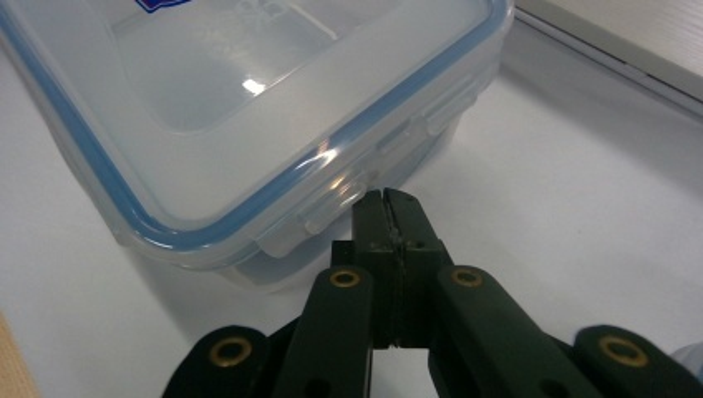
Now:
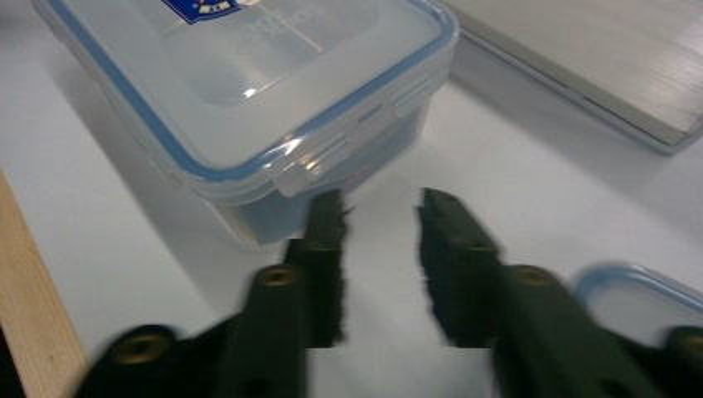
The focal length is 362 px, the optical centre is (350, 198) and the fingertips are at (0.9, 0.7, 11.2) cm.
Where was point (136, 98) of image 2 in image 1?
[76, 127]
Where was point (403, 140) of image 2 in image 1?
[433, 151]
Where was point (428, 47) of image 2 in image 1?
[473, 34]
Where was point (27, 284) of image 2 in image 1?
out of view
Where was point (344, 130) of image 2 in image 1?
[357, 161]
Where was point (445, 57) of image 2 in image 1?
[494, 47]
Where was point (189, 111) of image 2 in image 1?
[146, 142]
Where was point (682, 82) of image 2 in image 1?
out of view
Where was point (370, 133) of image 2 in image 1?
[392, 162]
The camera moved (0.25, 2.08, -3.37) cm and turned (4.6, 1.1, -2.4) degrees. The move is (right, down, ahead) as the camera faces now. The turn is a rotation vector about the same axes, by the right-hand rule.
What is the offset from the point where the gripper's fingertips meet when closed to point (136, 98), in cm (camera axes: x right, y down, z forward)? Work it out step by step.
Match in image 1: (76, 127)
Lens distortion: small
Corrected for the turn = (76, 127) rotated by (-4.6, -1.1, 2.4) degrees = (71, 144)
Parallax in x = 71 - 136 = -65 px
Pixels from centre = 71 - 350 = -279 px
Depth = (focal length × move right - pixels from centre × move ahead) / parallax = (362 × 0.25 - (-279) × (-3.37)) / (-65) = (90.5 - 940.23) / (-65) = -849.73 / (-65) = 13.1 cm
Right of the camera = (x - centre x) × depth / focal length = (136 - 350) × 13.1 / 362 = -7.7 cm
Down from the camera = (y - centre y) × depth / focal length = (98 - 198) × 13.1 / 362 = -3.6 cm
From the fingertips = (right, down, depth) - fingertips = (-7.7, -3.6, 13.1) - (0.9, 0.7, 11.2) = (-8.6, -4.3, 1.9) cm
Would the fingertips close on that exact spot? no
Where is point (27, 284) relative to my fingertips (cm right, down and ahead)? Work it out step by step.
Match in image 1: out of view, so can't triangulate
Depth ≈ 16.1 cm
Right of the camera ≈ -14.5 cm
Down from the camera ≈ 3.9 cm
From the fingertips = (right, down, depth) - fingertips = (-14.5, 3.9, 16.1) - (0.9, 0.7, 11.2) = (-15.4, 3.2, 4.9) cm
Would the fingertips close on that exact spot? no
